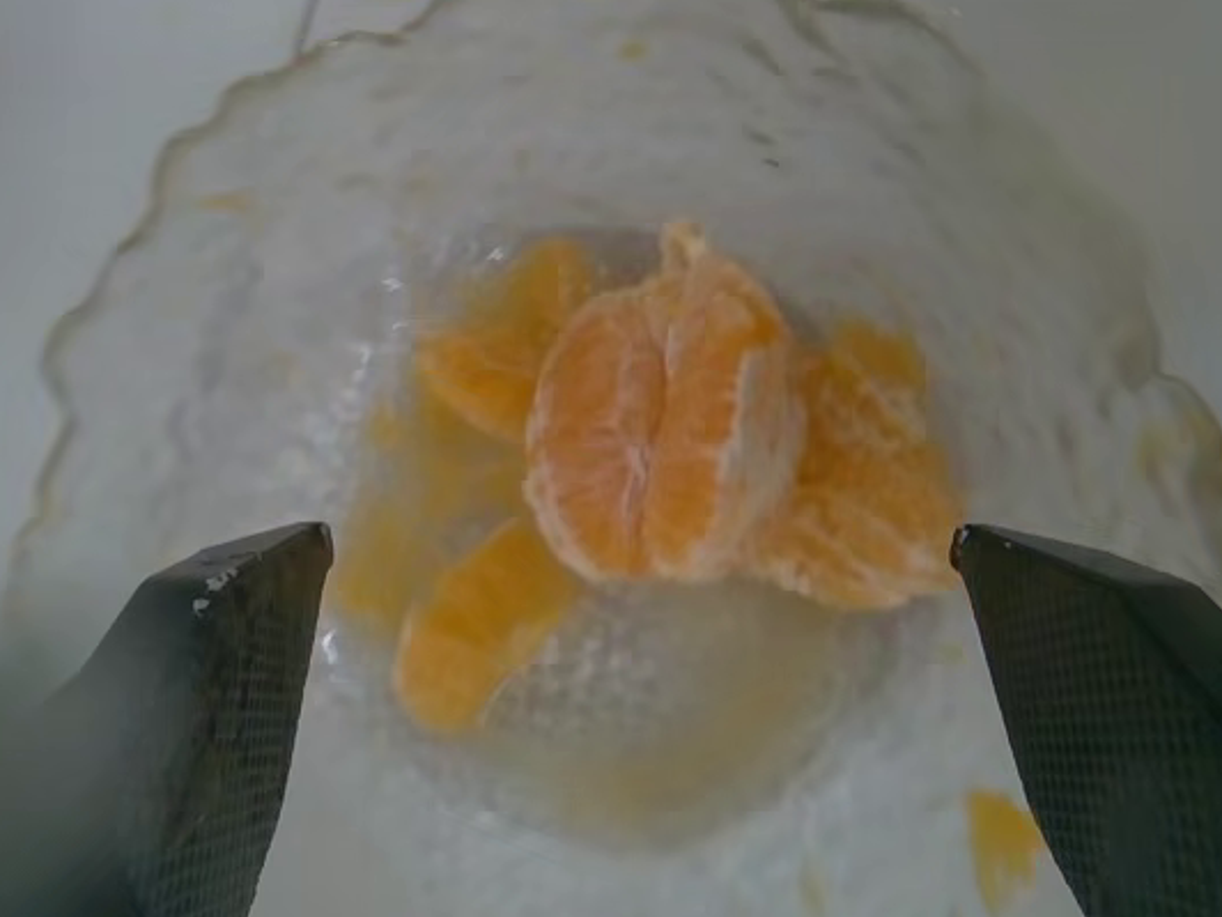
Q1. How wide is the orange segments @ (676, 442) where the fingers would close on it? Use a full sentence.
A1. The orange segments @ (676, 442) is approximately 47 millimetres in width.

